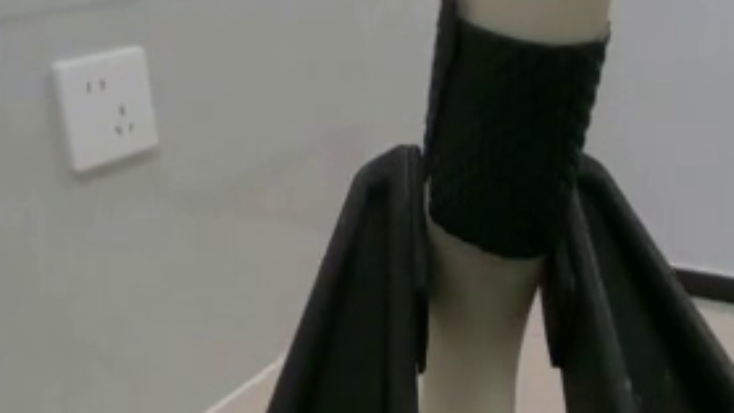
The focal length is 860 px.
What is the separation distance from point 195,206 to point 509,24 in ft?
2.188

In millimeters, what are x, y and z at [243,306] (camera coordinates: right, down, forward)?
(-116, 94, 796)

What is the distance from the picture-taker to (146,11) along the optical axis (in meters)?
0.665

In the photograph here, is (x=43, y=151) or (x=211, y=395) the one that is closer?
(x=43, y=151)

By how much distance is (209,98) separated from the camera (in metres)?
0.731

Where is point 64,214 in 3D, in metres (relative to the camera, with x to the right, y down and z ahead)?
(-0.216, 0.007, 0.620)

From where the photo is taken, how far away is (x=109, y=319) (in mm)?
665

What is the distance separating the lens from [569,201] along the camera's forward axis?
0.315ft

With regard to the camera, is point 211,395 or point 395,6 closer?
point 211,395

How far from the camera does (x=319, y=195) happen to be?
88.5 cm

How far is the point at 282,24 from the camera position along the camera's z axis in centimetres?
80.3

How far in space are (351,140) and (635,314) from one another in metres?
0.839

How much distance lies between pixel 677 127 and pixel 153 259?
0.727 m

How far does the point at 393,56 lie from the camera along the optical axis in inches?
38.38

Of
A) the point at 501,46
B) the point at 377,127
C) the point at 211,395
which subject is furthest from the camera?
the point at 377,127

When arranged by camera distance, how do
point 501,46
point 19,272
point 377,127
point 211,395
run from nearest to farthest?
1. point 501,46
2. point 19,272
3. point 211,395
4. point 377,127

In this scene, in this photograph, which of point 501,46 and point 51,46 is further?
point 51,46

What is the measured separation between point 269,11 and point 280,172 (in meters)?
0.149

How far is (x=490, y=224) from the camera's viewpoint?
94 mm

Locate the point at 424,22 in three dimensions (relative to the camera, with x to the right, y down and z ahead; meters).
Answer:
(0.067, -0.217, 1.022)

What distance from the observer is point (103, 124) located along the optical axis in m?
0.640

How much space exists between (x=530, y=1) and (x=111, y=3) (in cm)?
60.1
